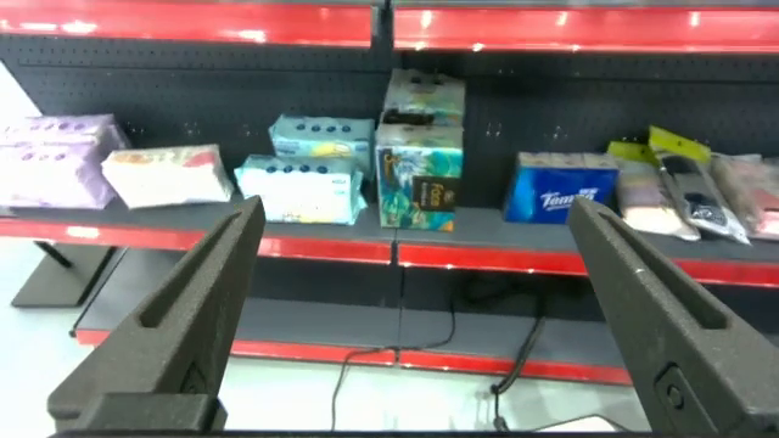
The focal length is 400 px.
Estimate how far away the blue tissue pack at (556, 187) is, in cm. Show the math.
Actual size ≈ 17.0 cm
Endpoints: (511, 187), (613, 189)
Size in pixels = √((613 − 511)² + (189 − 187)²) = 102 px
Distance from the camera = focal length × actual size / size in pixels = 400 × 17.0 / 102 = 66.7 cm
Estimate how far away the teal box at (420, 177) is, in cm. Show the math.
Actual size ≈ 12.9 cm
Endpoints: (377, 176), (459, 179)
Size in pixels = √((459 − 377)² + (179 − 176)²) = 82 px
Distance from the camera = focal length × actual size / size in pixels = 400 × 12.9 / 82 = 62.9 cm
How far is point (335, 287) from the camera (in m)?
1.077
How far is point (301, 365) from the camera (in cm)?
107.3
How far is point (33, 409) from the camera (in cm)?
102.2
